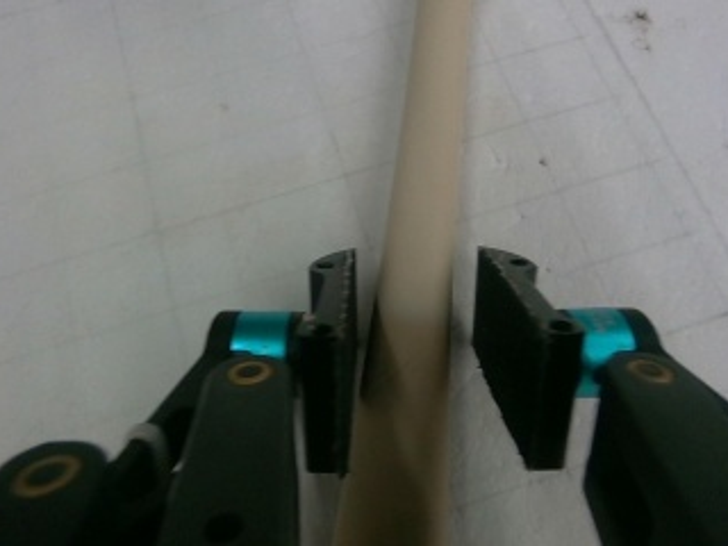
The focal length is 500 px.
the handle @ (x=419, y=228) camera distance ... 9 centimeters.
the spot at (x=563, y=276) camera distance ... 11 centimeters.
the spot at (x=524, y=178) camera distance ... 12 centimeters.
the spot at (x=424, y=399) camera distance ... 8 centimeters.
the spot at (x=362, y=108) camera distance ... 13 centimeters.
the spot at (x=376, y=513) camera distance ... 8 centimeters.
